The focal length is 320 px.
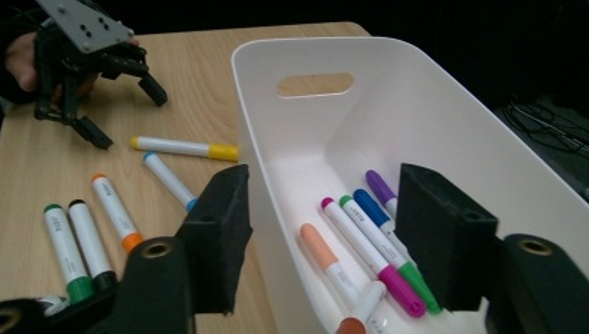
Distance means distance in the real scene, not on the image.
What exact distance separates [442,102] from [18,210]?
1.318ft

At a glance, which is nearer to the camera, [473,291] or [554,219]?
[473,291]

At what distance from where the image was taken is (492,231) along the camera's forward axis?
68 mm

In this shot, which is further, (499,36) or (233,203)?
(499,36)

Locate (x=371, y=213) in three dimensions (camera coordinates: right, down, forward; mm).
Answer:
(79, 48, 331)

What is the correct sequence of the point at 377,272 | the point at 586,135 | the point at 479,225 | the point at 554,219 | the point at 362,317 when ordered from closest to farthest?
the point at 479,225, the point at 554,219, the point at 362,317, the point at 377,272, the point at 586,135

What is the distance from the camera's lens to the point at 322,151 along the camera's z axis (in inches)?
15.17

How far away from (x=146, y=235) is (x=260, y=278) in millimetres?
114

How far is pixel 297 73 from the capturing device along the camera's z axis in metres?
0.305

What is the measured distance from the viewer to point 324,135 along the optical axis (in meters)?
0.374

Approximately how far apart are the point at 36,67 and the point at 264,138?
241 millimetres

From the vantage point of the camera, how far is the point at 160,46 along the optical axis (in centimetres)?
52.3

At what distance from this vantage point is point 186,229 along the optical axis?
0.069 metres

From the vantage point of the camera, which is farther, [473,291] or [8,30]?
[8,30]

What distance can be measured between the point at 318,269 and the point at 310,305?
16.9 cm

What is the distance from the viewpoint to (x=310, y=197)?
0.348 meters

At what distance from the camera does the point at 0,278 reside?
259mm

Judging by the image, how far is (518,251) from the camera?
0.200 feet

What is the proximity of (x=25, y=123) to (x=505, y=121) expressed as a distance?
187.4 centimetres

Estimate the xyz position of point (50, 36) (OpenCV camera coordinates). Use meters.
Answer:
(-0.241, -0.130, 0.316)

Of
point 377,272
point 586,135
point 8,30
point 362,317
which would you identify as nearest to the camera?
point 362,317

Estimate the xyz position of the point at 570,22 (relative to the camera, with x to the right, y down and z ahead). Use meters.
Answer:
(1.175, -0.614, 1.350)

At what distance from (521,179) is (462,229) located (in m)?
0.200
